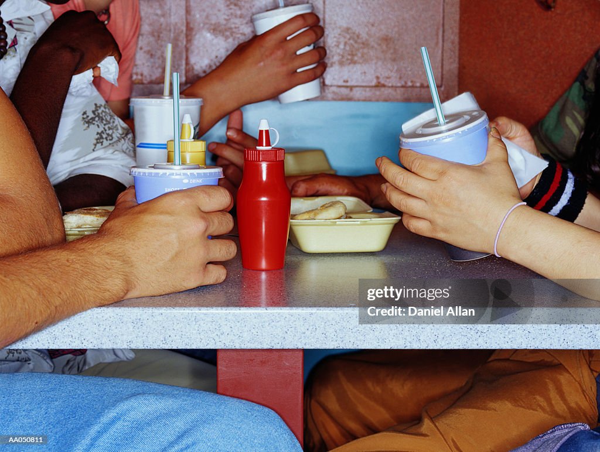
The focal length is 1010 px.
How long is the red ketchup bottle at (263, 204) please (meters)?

0.177 meters

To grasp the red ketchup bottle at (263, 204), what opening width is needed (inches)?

2.5 inches

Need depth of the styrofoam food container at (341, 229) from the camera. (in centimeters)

128.8 centimeters

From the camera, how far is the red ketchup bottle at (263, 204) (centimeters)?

118.6 centimeters

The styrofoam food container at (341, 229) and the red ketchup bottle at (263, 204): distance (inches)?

5.6 inches

